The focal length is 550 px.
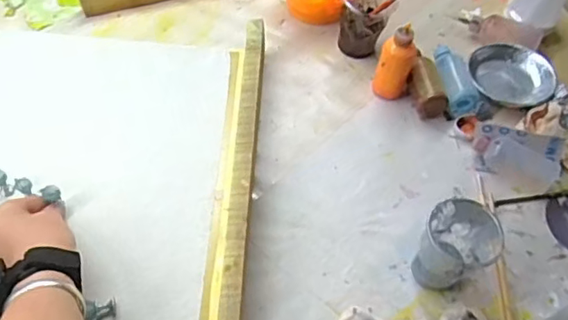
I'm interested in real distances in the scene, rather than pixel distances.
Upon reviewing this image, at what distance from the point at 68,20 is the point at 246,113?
295 millimetres

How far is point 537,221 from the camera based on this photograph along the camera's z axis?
581 mm

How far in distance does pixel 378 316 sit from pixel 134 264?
0.766 feet

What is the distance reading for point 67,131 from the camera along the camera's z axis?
59.9cm

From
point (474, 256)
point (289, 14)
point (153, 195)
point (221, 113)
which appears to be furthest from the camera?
point (289, 14)

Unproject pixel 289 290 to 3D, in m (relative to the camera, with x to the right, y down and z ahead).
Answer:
(0.005, 0.123, 0.515)

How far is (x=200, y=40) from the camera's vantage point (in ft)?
2.273

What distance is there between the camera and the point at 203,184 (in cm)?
57.1

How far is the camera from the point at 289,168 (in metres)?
0.595

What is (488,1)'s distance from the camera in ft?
2.595

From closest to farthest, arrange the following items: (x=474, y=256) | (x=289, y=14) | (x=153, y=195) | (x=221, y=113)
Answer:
(x=474, y=256), (x=153, y=195), (x=221, y=113), (x=289, y=14)

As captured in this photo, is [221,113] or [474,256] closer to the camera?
[474,256]

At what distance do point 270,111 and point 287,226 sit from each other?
14.9cm

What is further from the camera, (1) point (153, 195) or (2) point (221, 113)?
(2) point (221, 113)

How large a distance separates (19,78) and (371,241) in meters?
0.438

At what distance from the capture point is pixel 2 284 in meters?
0.396

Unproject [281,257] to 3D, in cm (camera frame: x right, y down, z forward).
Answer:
(-0.3, 9.5, 53.2)

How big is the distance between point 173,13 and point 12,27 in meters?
0.199

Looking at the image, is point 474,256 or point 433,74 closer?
point 474,256

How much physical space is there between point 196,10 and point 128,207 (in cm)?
30.3

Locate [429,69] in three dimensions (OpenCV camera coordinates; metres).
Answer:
(0.168, -0.103, 0.656)

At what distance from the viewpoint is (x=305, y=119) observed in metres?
0.639

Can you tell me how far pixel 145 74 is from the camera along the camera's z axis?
2.170 feet
